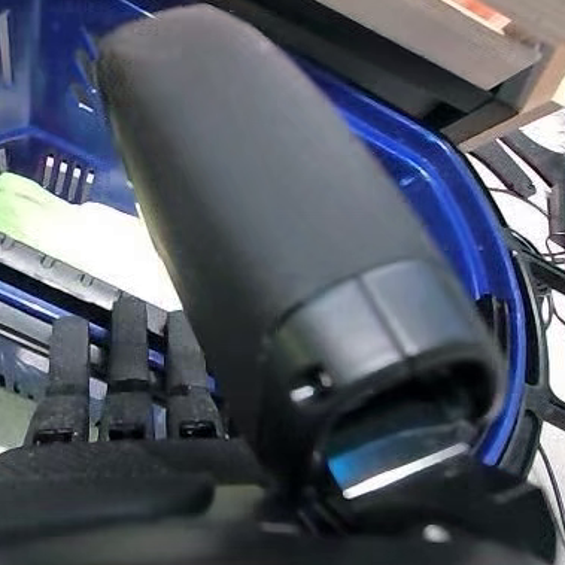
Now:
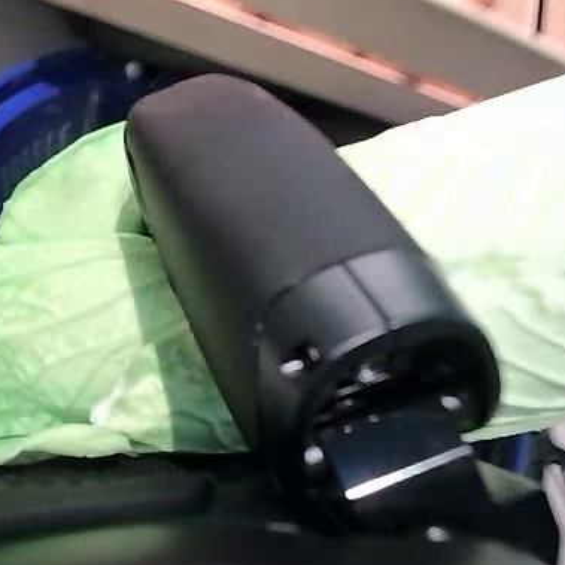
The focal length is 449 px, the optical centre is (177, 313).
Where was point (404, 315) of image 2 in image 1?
moved
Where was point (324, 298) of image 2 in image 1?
moved
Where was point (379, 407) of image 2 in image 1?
on the gripper
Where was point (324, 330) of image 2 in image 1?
moved
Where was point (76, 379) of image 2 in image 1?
out of view
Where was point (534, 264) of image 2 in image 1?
out of view
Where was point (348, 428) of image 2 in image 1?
on the gripper
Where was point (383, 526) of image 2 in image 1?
on the gripper
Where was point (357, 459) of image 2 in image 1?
on the gripper
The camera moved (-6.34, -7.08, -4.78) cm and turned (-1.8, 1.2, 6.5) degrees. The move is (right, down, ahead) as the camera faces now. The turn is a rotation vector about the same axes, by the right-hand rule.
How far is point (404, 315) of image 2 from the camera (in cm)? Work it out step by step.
In image 1: it moved, so can't triangulate
Estimated depth ≈ 4.9 cm
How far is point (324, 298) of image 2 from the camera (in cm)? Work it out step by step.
In image 1: it moved, so can't triangulate
Estimated depth ≈ 5.2 cm
